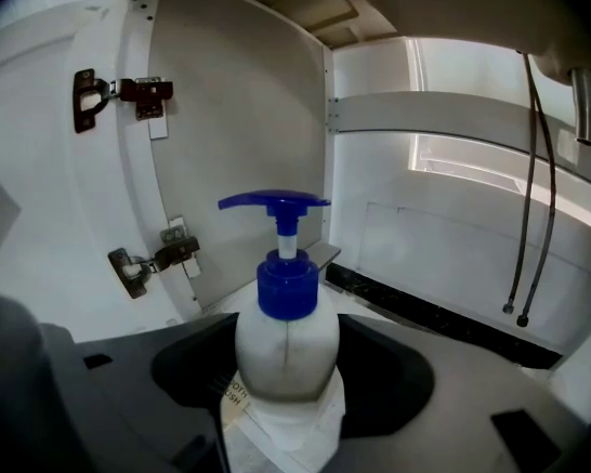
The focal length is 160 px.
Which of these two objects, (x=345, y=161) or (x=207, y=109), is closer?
(x=207, y=109)

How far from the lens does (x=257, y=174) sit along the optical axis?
0.848 feet

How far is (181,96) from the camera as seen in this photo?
0.134 metres

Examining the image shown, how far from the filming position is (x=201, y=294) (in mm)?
238

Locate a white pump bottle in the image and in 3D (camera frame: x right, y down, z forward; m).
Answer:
(285, 352), at (-0.004, 0.052, 0.065)

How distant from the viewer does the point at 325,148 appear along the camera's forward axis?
38.1 centimetres

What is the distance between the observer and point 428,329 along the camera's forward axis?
1.278 feet

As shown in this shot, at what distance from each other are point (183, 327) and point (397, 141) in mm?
474

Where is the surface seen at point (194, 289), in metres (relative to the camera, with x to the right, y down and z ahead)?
(-0.157, 0.084, 0.225)

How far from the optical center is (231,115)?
0.191 metres

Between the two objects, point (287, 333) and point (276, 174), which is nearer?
point (287, 333)

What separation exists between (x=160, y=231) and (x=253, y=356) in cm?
18.8

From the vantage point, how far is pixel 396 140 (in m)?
0.320

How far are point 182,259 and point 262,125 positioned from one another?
239 millimetres

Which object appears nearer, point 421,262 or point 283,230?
point 283,230

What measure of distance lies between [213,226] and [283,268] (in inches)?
7.74

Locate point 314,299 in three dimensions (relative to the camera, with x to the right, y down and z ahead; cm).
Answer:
(0.9, 2.9, 7.4)

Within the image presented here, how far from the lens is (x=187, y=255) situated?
0.192 metres
